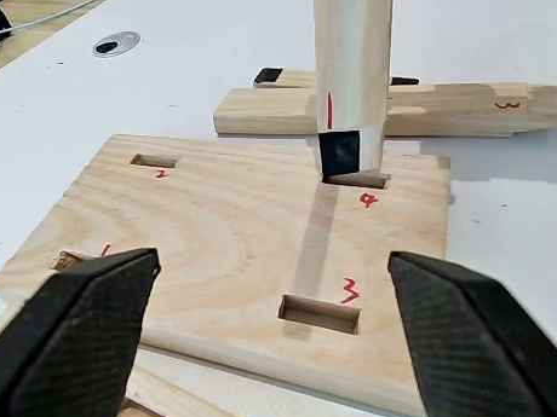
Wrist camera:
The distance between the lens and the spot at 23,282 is 7.7 inches.
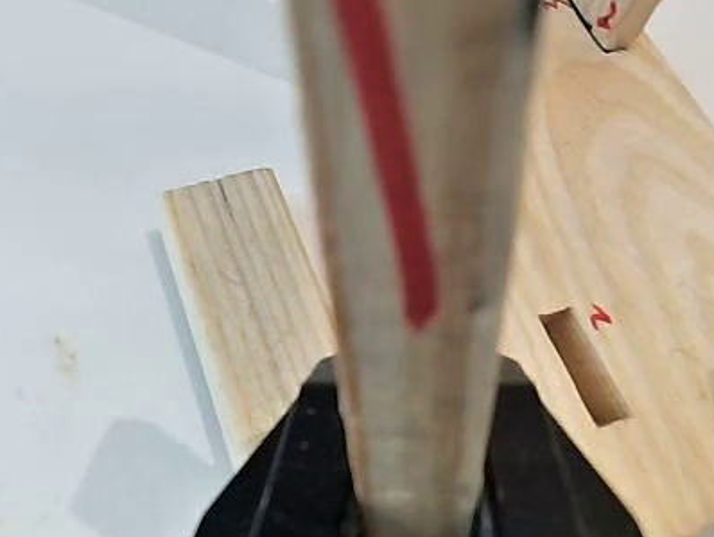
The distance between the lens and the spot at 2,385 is 5.8 inches.
